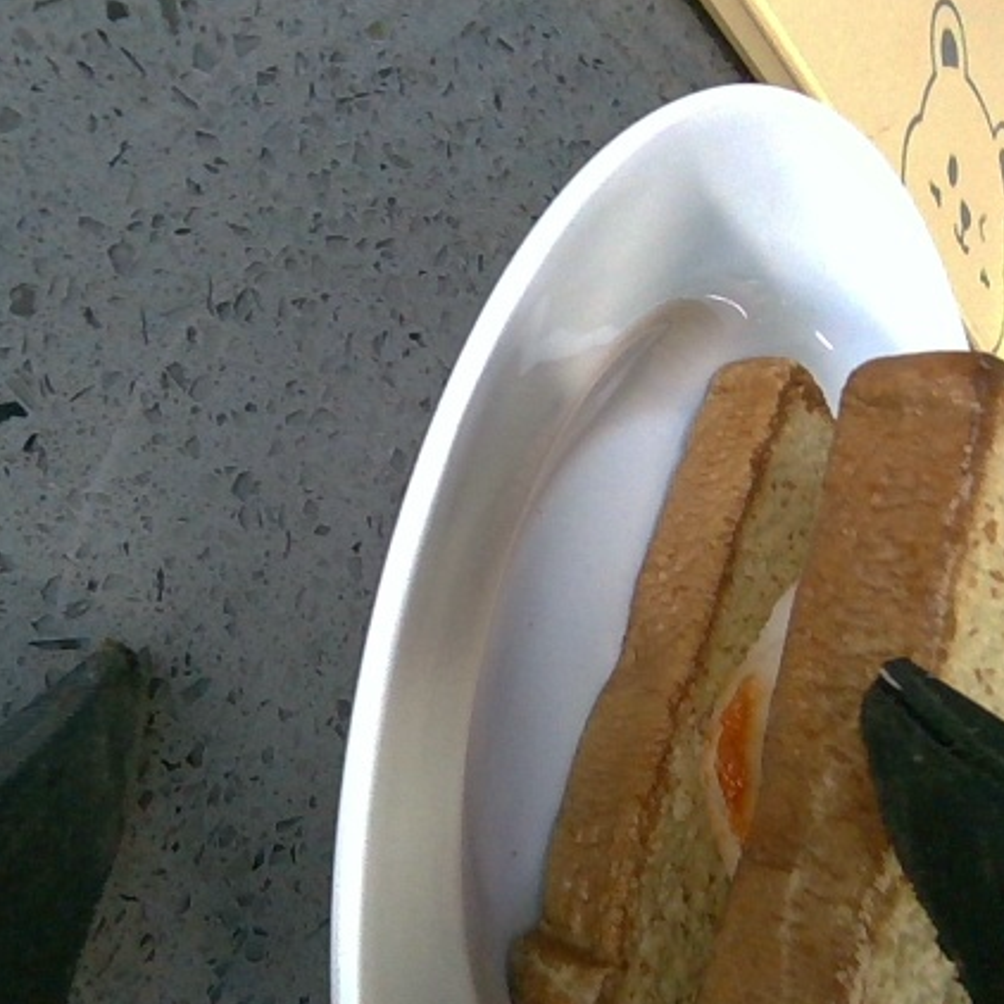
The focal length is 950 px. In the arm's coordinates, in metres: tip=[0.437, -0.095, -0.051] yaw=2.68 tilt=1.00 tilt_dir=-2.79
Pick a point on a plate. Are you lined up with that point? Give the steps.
Plate: pixel (448, 619)
Where the gripper would land, going straight down: (462, 683)
Offset right in the picture ≈ -0.008 m
Offset up in the picture ≈ 0.006 m
Picture right, in the arm's axes = (cos(yaw), sin(yaw)) = (cos(2.68), sin(2.68)) = (-0.895, 0.445)
Picture up, in the arm's axes = (-sin(yaw), cos(yaw)) = (-0.445, -0.895)
Move = offset right · picture right + offset up · picture up = -0.008 · (-0.895, 0.445) + 0.006 · (-0.445, -0.895) = (0.004, -0.009) m
Target = tip + move = (0.437, -0.095) + (0.004, -0.009) = (0.441, -0.104) m
Distance to move = √(0.004² + (-0.009)²) = 0.010 m
Lined up (within 0.02 m)? 0.010 < 0.02, so yes
